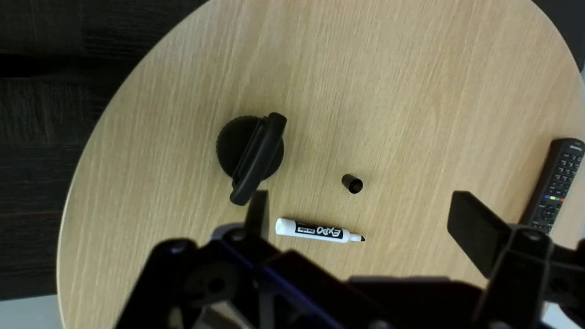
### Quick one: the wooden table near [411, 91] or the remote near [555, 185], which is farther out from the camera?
The farther one is the remote.

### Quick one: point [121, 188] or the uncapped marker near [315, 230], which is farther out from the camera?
The farther one is the uncapped marker near [315, 230].

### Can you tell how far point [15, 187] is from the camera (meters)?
I'd say 0.932 meters.

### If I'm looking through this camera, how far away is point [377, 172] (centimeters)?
Close to 41.0 centimeters.

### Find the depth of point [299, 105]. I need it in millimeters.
Roughly 357 millimeters.

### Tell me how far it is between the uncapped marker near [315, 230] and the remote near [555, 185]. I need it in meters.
Close to 0.359 meters.

